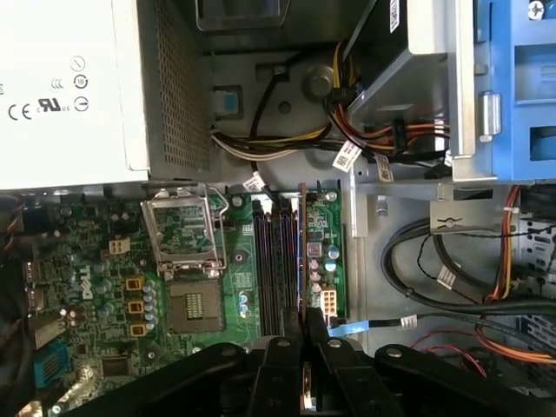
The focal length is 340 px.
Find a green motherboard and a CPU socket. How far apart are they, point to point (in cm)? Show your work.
Green motherboard: pixel (105, 287), depth: about 26.7 cm
CPU socket: pixel (190, 304), depth: about 26.9 cm
Gap in the image plane: about 6.8 cm
Depth gap = 26.9 - 26.7 = 0.2 cm
Straight-line distance = sqrt(gap in the image plane^2 + depth gap^2) = sqrt(6.8^2 + 0.2^2) = 6.8 cm
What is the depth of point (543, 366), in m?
0.256
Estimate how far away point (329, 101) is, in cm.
20.5
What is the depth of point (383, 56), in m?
0.145
